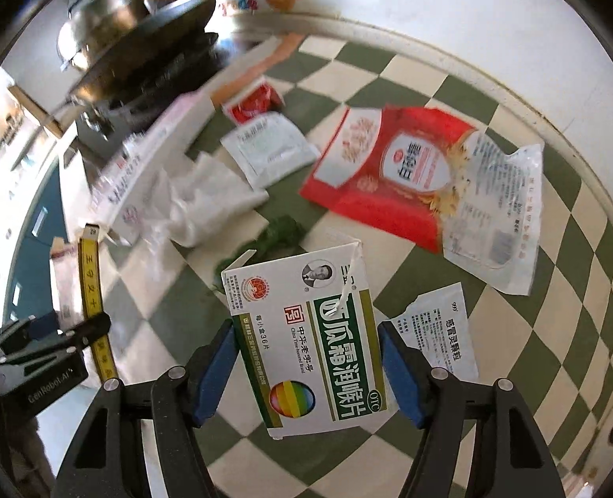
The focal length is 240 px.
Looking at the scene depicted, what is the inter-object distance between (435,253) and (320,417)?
0.142 metres

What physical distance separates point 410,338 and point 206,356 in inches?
5.35

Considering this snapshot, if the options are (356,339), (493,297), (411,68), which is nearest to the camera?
(356,339)

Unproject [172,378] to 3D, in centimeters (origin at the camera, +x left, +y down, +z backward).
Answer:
(4.6, 4.4, -6.6)

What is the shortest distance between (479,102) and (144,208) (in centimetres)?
40.9

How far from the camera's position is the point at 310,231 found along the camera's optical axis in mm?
191

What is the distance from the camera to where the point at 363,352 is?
100 mm

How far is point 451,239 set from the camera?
0.170 meters

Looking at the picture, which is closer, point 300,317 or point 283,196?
point 300,317

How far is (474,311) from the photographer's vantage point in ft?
0.491

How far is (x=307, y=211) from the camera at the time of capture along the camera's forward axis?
0.196 meters

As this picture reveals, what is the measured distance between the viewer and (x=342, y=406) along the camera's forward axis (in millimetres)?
97

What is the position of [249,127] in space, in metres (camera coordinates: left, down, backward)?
(0.058, -0.126, -0.223)

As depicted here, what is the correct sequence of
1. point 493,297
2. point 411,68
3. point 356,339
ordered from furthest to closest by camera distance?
point 411,68
point 493,297
point 356,339

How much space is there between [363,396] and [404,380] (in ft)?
0.109

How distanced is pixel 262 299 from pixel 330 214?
0.107 m

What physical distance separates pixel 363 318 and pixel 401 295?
3.00 inches

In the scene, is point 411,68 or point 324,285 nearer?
point 324,285

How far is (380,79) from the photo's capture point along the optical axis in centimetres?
22.3

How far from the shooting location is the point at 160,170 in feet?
0.755

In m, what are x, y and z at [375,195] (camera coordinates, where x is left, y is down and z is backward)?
(-0.055, -0.043, -0.188)

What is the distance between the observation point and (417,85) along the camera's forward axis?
0.213 metres

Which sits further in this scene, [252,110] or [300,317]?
[252,110]
